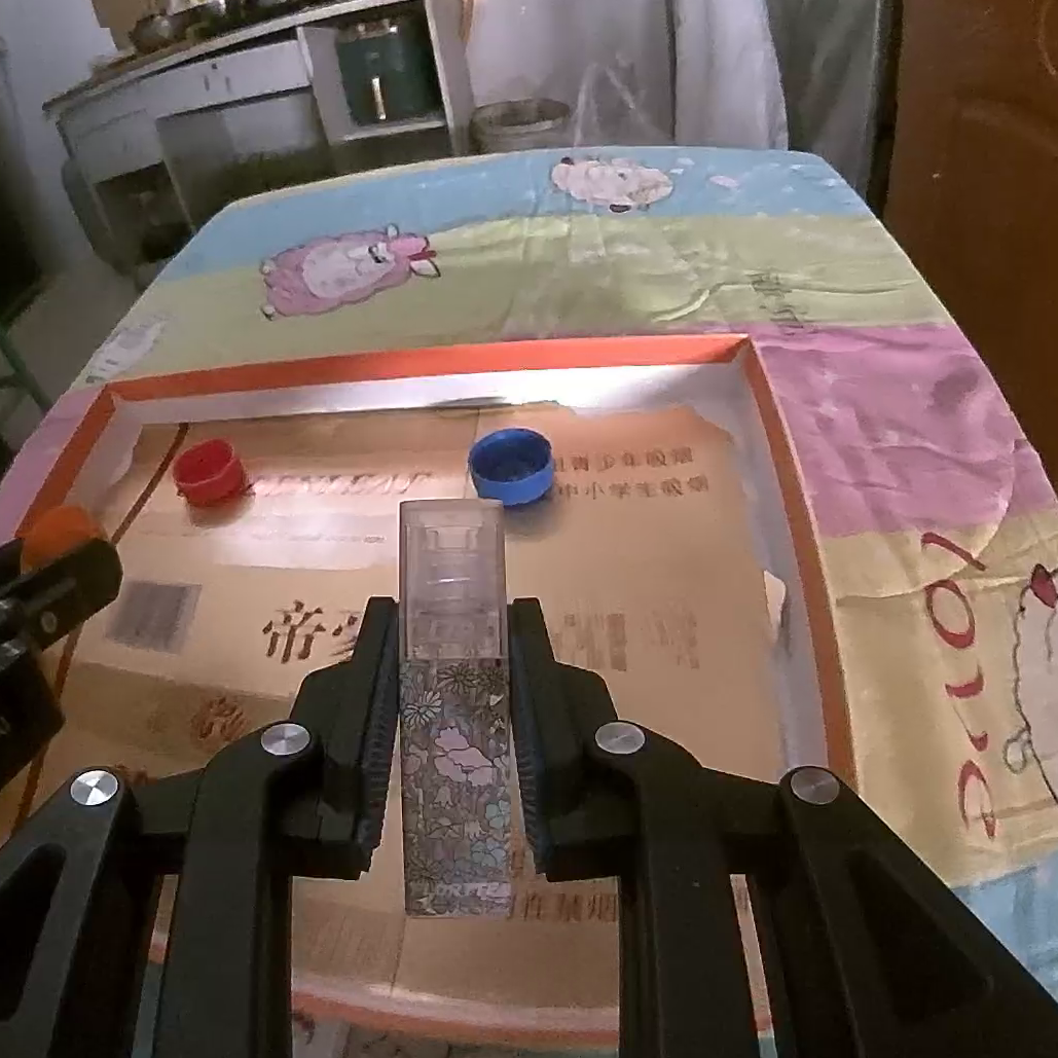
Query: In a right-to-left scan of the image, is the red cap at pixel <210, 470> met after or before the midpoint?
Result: After.
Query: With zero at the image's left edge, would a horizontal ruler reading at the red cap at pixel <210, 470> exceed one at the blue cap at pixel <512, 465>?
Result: No.
